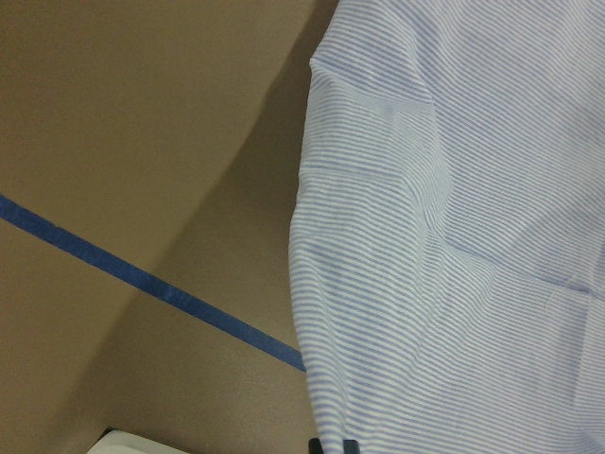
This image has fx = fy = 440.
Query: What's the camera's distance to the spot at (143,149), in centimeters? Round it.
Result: Around 23 cm
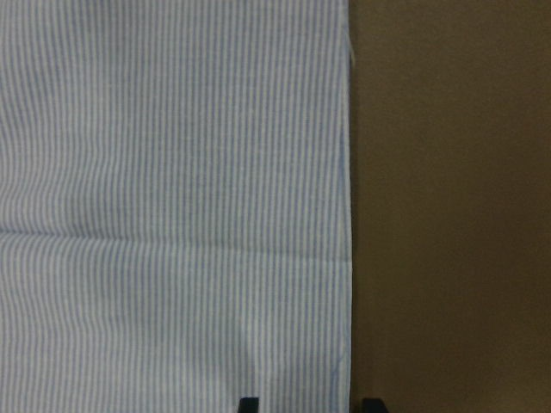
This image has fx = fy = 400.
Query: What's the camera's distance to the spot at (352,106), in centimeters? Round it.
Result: Around 15 cm
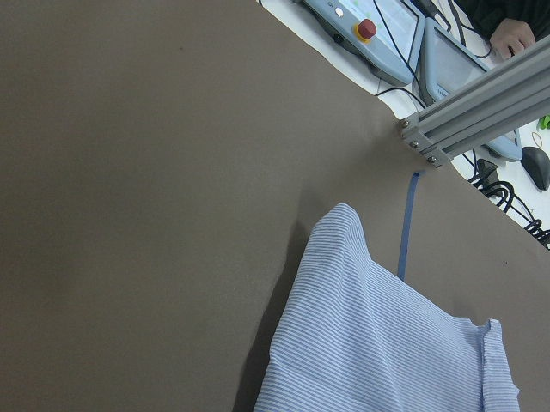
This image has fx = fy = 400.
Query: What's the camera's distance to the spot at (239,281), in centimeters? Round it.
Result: Around 29 cm
